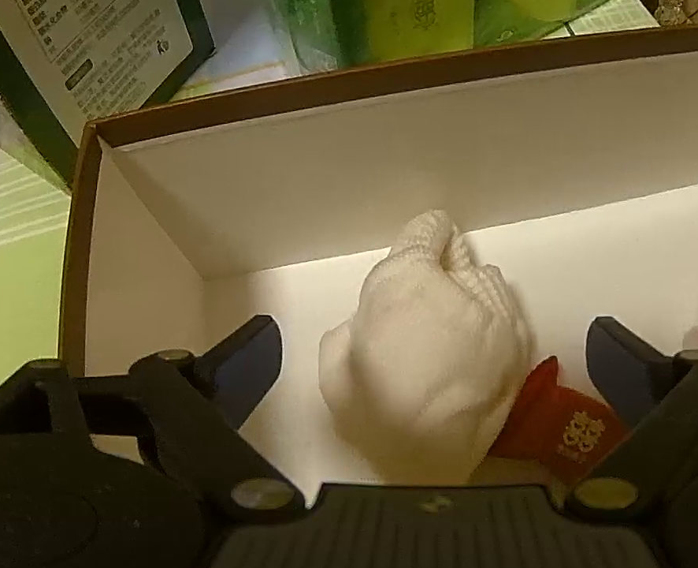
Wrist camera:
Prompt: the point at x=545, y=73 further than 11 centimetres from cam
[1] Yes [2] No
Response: [1]

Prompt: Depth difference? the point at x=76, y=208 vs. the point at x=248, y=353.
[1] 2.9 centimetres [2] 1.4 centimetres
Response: [1]

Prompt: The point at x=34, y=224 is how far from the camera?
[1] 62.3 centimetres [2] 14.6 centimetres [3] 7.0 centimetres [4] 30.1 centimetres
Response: [4]

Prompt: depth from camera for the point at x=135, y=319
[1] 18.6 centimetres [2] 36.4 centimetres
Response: [1]

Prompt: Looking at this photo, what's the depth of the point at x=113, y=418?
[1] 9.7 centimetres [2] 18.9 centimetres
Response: [1]

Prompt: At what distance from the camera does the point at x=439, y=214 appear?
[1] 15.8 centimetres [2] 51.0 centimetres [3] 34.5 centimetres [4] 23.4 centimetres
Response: [4]

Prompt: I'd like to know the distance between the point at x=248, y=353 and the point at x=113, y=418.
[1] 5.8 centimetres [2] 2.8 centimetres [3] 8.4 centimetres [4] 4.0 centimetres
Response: [4]

